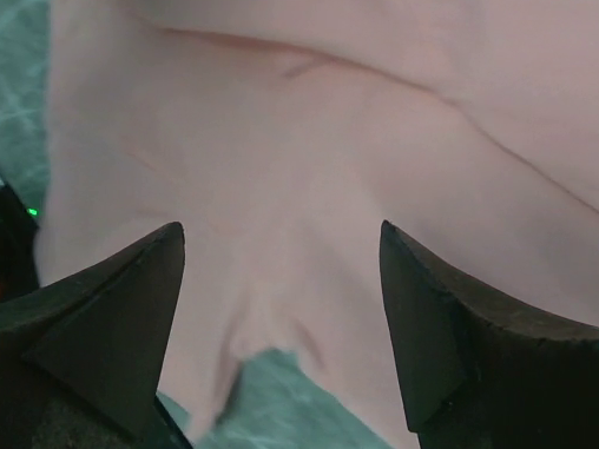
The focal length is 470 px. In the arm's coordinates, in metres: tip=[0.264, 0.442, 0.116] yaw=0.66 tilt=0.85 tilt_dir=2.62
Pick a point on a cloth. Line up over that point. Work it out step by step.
Cloth: pixel (288, 74)
Spot straight below the gripper: (364, 195)
Offset right in the image ≈ -0.041 m
Offset up in the image ≈ 0.062 m
Image right, in the arm's axes = (cos(yaw), sin(yaw)) = (cos(0.66), sin(0.66)) = (0.790, 0.613)
Image up, in the arm's axes = (-sin(yaw), cos(yaw)) = (-0.613, 0.790)
Move = offset right × image right + offset up × image up = -0.041 × (0.790, 0.613) + 0.062 × (-0.613, 0.790) = (-0.070, 0.024) m
New position = tip + move = (0.264, 0.442) + (-0.070, 0.024) = (0.194, 0.466) m
Length of the move = √((-0.070)² + 0.024²) = 0.074 m
Already lined up (within 0.02 m)? 0.074 ≥ 0.02, so no
